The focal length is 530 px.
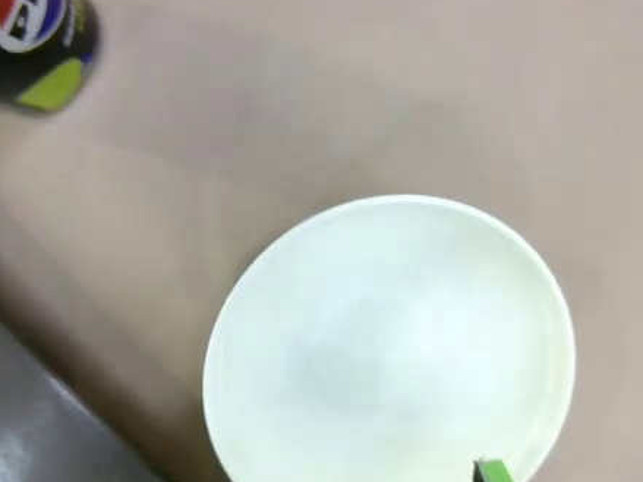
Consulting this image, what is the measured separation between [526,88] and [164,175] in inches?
5.62

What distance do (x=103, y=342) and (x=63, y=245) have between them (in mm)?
37

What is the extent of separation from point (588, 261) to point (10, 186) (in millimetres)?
232

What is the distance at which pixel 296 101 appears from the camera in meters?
0.180

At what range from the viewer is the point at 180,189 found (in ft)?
0.577

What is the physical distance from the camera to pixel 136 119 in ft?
0.557

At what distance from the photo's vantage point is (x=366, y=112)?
18.6 centimetres

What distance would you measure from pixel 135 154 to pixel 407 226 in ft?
0.317

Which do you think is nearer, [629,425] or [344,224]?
[344,224]

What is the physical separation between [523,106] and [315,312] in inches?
4.56

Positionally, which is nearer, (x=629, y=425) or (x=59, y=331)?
(x=59, y=331)

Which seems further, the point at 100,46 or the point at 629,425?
the point at 629,425

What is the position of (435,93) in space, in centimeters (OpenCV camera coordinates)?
(4.3, -5.5, 19.0)

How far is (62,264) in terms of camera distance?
0.556 ft

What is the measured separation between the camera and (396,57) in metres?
0.186

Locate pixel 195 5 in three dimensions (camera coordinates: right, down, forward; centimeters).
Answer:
(-4.2, -8.2, 16.9)

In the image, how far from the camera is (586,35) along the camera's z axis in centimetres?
20.1

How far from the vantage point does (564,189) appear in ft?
0.680

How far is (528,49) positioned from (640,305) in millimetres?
132

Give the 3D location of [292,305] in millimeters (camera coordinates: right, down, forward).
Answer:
(-10, 22, 178)

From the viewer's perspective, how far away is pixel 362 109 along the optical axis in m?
0.186
